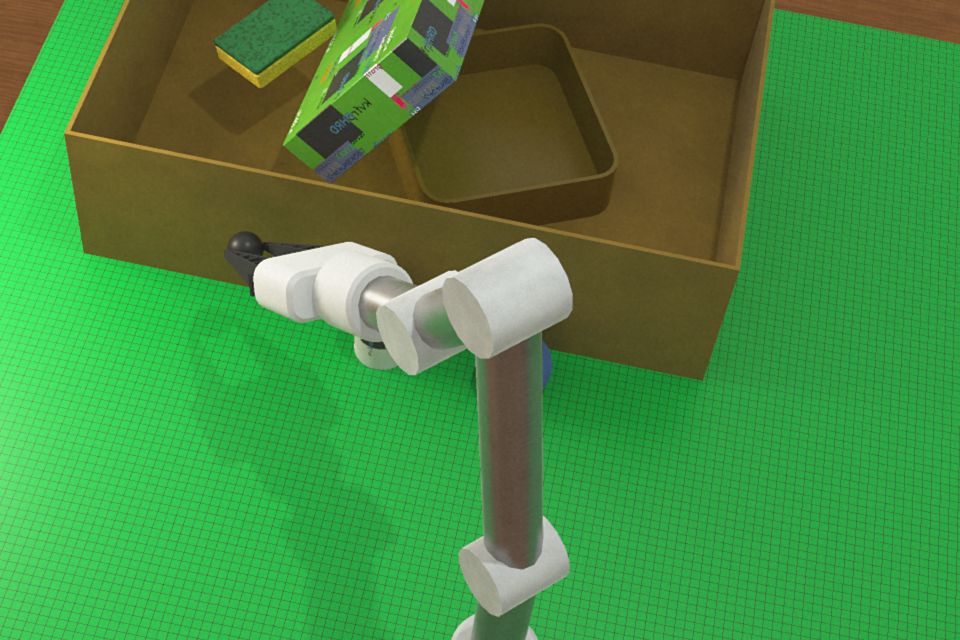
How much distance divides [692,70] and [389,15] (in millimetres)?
421

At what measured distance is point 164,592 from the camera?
1453mm

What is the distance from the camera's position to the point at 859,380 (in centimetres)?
164.2

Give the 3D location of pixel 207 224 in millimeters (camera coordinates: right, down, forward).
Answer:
(-249, -87, 1581)

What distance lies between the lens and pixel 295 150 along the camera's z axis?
5.168 feet

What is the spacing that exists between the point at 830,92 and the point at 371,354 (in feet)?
2.020

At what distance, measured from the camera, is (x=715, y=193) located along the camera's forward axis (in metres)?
1.761

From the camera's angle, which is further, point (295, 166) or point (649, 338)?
point (295, 166)

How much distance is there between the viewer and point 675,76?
1.854 m

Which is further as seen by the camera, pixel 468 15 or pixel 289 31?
pixel 289 31

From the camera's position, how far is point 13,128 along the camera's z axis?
173.8 cm

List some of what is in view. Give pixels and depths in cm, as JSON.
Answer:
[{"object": "sponge", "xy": [275, 38], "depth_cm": 167.4}]

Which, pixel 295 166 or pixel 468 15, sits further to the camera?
pixel 295 166

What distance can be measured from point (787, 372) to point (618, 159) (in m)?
0.265

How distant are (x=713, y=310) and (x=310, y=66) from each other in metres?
0.540

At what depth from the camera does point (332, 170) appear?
5.192 feet

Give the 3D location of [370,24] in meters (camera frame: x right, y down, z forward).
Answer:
(-0.102, -0.275, 1.611)

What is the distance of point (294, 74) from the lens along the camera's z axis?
5.936ft
